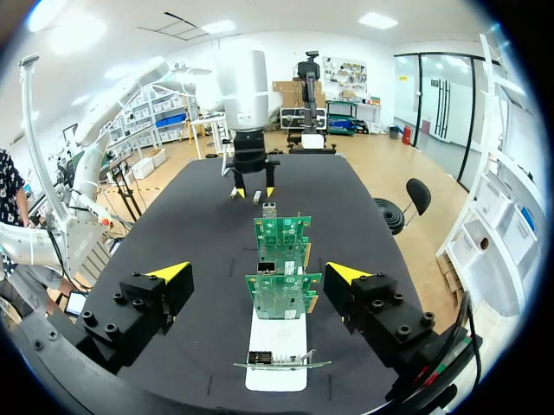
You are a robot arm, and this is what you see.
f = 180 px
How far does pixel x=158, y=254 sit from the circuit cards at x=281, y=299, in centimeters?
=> The direct distance between the circuit cards at x=281, y=299 and pixel x=158, y=254 works out to 31.2 cm.
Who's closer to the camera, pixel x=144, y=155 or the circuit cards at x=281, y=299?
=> Of pixel x=144, y=155 and the circuit cards at x=281, y=299, nearest the camera position is the circuit cards at x=281, y=299.
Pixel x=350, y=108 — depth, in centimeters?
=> Pixel x=350, y=108 has a depth from the camera of 353.5 cm.
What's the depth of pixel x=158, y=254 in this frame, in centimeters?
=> Relative to the camera, pixel x=158, y=254 sits at a depth of 34.8 cm.
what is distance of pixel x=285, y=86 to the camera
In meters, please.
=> From the lens, pixel x=285, y=86 is about 3.135 m away.
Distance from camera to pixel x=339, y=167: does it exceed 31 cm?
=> yes
